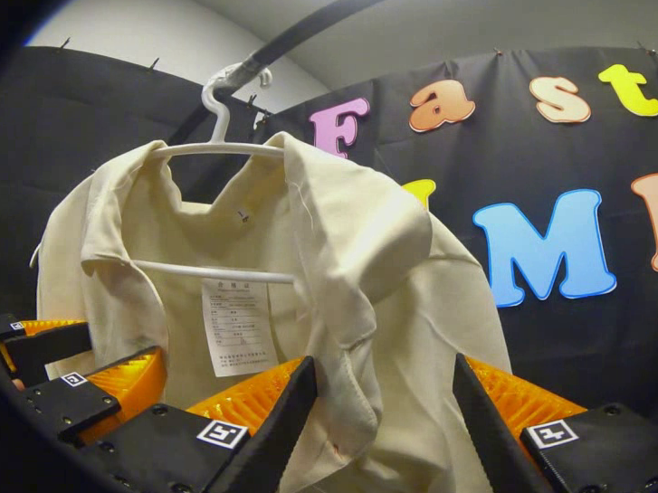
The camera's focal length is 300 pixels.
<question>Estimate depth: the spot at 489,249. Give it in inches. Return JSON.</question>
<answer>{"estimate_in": 25.0}</answer>
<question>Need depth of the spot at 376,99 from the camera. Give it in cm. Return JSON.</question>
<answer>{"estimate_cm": 95.0}</answer>
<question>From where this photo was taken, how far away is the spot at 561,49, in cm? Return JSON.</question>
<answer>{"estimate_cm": 54.5}</answer>
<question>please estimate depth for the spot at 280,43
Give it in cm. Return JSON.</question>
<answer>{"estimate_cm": 15.6}</answer>
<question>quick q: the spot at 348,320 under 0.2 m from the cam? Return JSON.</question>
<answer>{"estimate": true}</answer>
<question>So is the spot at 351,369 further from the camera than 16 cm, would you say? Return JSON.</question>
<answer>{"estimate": false}</answer>
